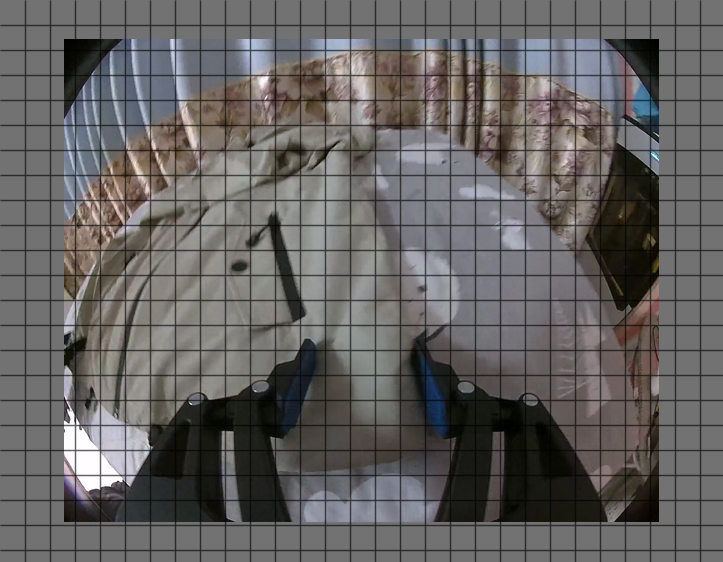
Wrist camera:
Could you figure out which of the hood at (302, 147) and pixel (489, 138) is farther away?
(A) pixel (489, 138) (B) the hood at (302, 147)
(A)
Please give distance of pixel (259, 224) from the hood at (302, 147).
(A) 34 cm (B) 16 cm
(B)
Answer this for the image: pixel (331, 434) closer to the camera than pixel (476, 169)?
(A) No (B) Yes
(B)
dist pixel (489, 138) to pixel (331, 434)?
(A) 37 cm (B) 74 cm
(B)
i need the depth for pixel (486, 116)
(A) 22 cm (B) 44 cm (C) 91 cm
(B)
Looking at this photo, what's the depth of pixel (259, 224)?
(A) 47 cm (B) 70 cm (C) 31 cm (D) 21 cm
(D)
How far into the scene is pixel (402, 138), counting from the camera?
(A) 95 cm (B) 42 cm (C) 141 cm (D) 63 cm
(B)
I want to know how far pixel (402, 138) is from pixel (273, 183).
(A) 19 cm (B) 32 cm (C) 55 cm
(B)
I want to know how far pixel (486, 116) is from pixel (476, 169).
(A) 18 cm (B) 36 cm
(B)
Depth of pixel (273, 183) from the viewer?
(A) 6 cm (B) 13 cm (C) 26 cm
(C)
